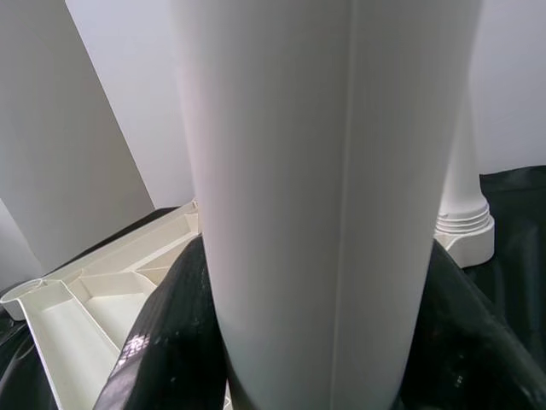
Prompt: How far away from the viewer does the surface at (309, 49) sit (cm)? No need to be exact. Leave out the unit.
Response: 5

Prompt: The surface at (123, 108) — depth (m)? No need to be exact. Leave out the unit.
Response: 0.81

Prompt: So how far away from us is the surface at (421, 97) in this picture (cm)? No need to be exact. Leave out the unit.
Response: 5

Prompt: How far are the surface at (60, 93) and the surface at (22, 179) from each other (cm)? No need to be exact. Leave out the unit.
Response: 22

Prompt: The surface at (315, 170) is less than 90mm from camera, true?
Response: Yes

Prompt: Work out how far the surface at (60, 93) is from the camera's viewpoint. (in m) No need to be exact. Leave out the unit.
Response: 0.81

